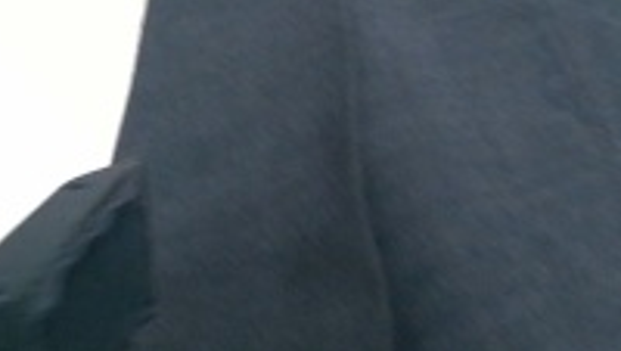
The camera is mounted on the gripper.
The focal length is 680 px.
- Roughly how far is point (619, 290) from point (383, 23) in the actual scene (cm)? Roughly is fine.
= 11
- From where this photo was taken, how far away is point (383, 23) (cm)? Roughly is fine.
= 22
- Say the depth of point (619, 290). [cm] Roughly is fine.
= 18
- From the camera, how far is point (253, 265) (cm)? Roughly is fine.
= 18
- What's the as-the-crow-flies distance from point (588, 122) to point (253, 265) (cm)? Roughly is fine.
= 11
